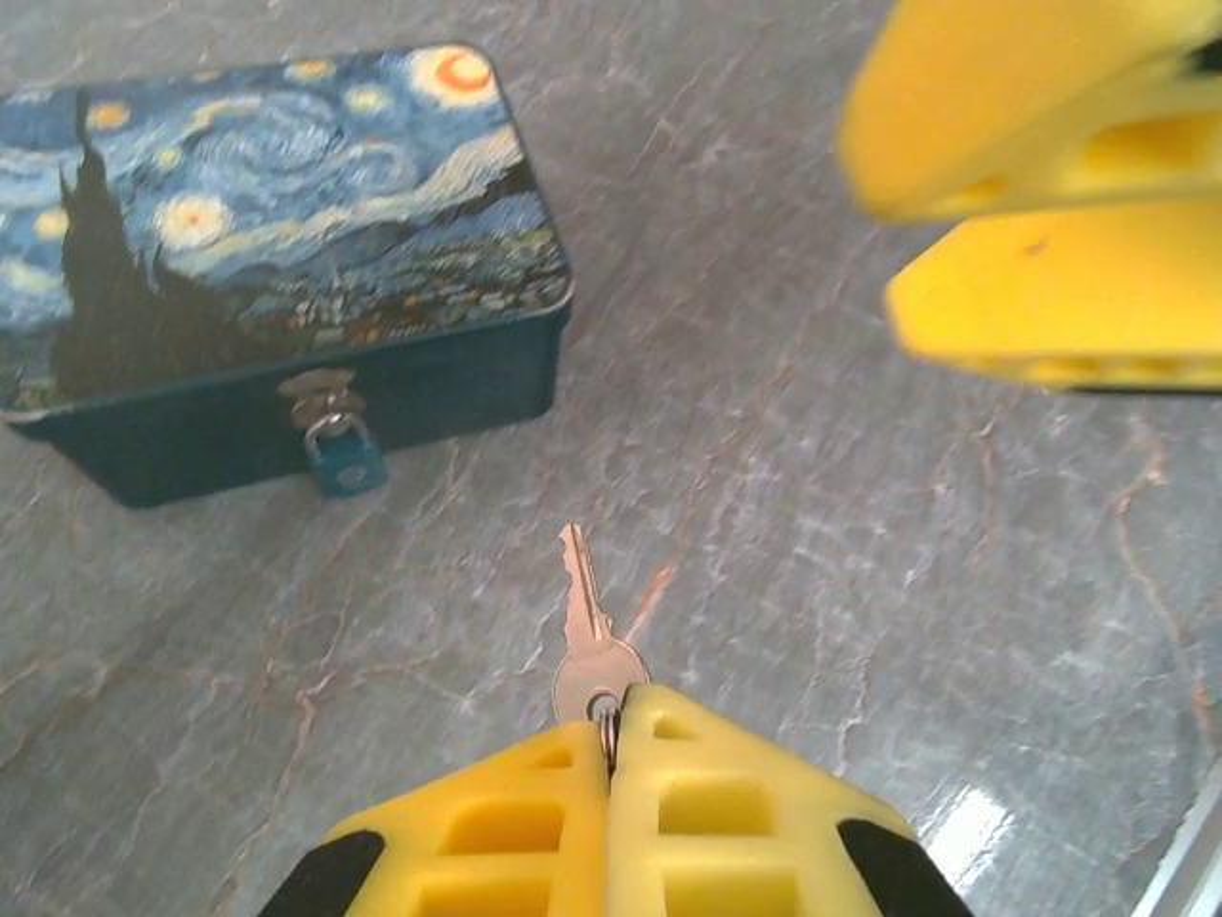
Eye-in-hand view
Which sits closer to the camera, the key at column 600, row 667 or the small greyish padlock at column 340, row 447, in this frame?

The key

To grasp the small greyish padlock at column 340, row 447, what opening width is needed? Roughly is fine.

2 centimetres

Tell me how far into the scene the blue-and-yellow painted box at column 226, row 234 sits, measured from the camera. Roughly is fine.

24 centimetres

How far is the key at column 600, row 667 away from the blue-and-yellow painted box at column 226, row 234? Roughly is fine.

21 centimetres

